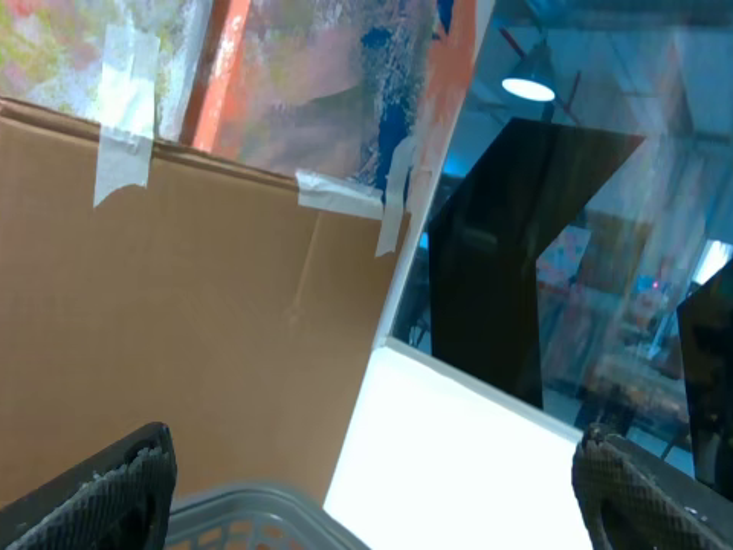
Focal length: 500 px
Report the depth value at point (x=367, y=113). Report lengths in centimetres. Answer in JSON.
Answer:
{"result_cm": 69.4}
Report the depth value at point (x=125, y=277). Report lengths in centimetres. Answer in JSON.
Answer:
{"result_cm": 49.9}
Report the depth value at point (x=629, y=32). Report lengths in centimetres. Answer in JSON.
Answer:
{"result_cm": 70.6}
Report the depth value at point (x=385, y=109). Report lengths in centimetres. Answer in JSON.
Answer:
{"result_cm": 71.9}
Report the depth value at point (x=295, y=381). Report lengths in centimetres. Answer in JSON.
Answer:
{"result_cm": 75.4}
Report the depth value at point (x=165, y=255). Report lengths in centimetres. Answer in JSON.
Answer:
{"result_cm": 52.5}
